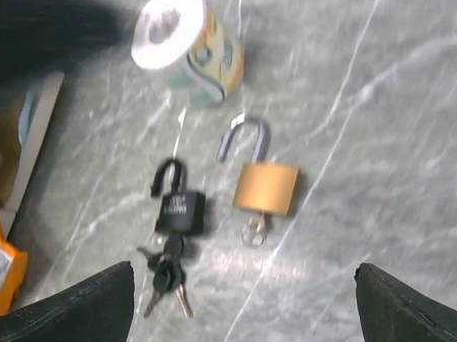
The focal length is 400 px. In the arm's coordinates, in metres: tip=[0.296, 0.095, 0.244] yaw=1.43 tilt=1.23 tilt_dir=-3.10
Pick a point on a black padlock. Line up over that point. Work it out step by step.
Black padlock: pixel (182, 207)
Where the gripper would land: (378, 318)
Gap right in the picture ≈ -0.195 m
Gap up in the picture ≈ 0.123 m
Picture right, in the arm's axes = (cos(yaw), sin(yaw)) = (cos(1.43), sin(1.43)) = (0.140, 0.990)
Picture up, in the arm's axes = (-sin(yaw), cos(yaw)) = (-0.990, 0.140)
Move = gap right × picture right + gap up × picture up = -0.195 × (0.140, 0.990) + 0.123 × (-0.990, 0.140) = (-0.149, -0.176) m
Target = tip + move = (0.296, 0.095) + (-0.149, -0.176) = (0.147, -0.081) m
Distance to move = √((-0.149)² + (-0.176)²) = 0.231 m
Already lined up (within 0.02 m)? 0.231 ≥ 0.02, so no
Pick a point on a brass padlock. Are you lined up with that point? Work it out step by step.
Brass padlock: pixel (266, 188)
Where the gripper would land: (378, 318)
Gap right in the picture ≈ -0.097 m
Gap up in the picture ≈ 0.131 m
Picture right, in the arm's axes = (cos(yaw), sin(yaw)) = (cos(1.43), sin(1.43)) = (0.140, 0.990)
Picture up, in the arm's axes = (-sin(yaw), cos(yaw)) = (-0.990, 0.140)
Move = gap right × picture right + gap up × picture up = -0.097 × (0.140, 0.990) + 0.131 × (-0.990, 0.140) = (-0.143, -0.078) m
Target = tip + move = (0.296, 0.095) + (-0.143, -0.078) = (0.153, 0.017) m
Distance to move = √((-0.143)² + (-0.078)²) = 0.163 m
Lined up (within 0.02 m)? 0.163 ≥ 0.02, so no
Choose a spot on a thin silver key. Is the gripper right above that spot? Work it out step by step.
Thin silver key: pixel (180, 292)
Where the gripper would land: (378, 318)
Gap right in the picture ≈ -0.211 m
Gap up in the picture ≈ 0.035 m
Picture right, in the arm's axes = (cos(yaw), sin(yaw)) = (cos(1.43), sin(1.43)) = (0.140, 0.990)
Picture up, in the arm's axes = (-sin(yaw), cos(yaw)) = (-0.990, 0.140)
Move = gap right × picture right + gap up × picture up = -0.211 × (0.140, 0.990) + 0.035 × (-0.990, 0.140) = (-0.064, -0.204) m
Target = tip + move = (0.296, 0.095) + (-0.064, -0.204) = (0.232, -0.109) m
Distance to move = √((-0.064)² + (-0.204)²) = 0.214 m
Lined up (within 0.02 m)? 0.214 ≥ 0.02, so no
